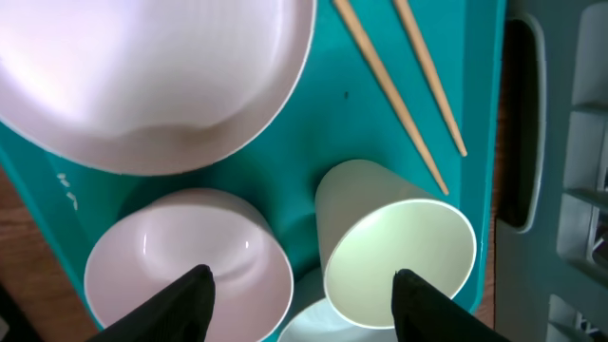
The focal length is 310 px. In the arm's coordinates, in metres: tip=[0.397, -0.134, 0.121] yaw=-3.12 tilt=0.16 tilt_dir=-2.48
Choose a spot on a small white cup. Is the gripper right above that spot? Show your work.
Small white cup: pixel (389, 229)
Going straight down, the gripper lands at: (280, 158)
Gap right in the image ≈ 0.067 m
Gap up in the image ≈ -0.038 m
Image right, in the arm's axes = (cos(yaw), sin(yaw)) = (cos(-3.12), sin(-3.12)) = (-1.000, -0.022)
Image up, in the arm's axes = (-sin(yaw), cos(yaw)) = (0.022, -1.000)
Move = gap right × image right + gap up × image up = 0.067 × (-1.000, -0.022) + (-0.038) × (0.022, -1.000) = (-0.068, 0.037) m
Target = tip + move = (0.397, -0.134) + (-0.068, 0.037) = (0.329, -0.097) m
Length of the move = √((-0.068)² + 0.037²) = 0.077 m
Lined up (within 0.02 m)? 0.077 ≥ 0.02, so no
